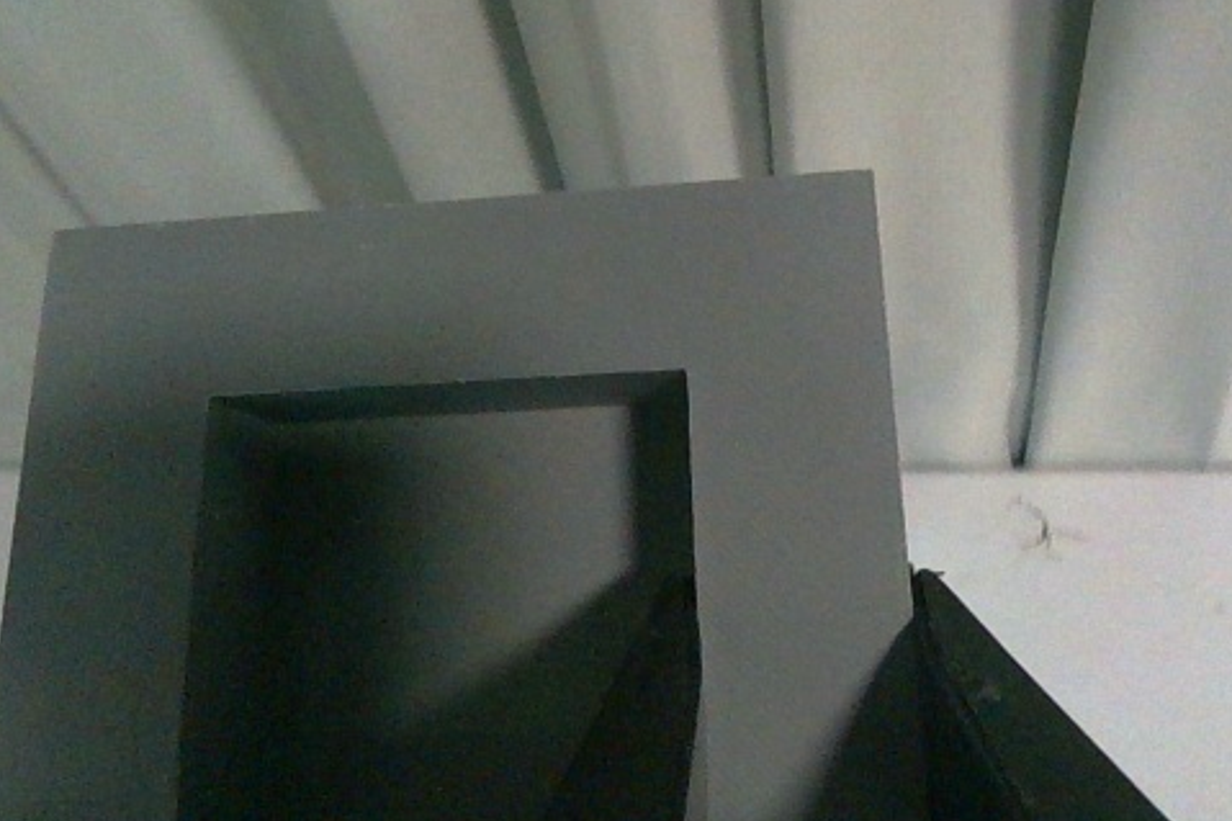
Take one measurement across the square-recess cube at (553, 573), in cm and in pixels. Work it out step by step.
Actual size ≈ 8.5 cm
Edges: (12, 576), (907, 572)
Apparent size = √((907 − 12)² + (576 − 572)²) = 895 px
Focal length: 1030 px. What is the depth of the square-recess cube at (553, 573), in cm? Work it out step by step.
Depth = focal length × actual size ÷ apparent size = 1030 × 8.5 ÷ 895 = 9.8 cm
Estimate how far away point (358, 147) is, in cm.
45.3
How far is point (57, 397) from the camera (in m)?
0.102
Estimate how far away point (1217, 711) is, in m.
0.416
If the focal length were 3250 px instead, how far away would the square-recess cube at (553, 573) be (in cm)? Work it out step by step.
Depth = focal length × actual size ÷ apparent size = 3250 × 8.5 ÷ 895 = 30.9 cm
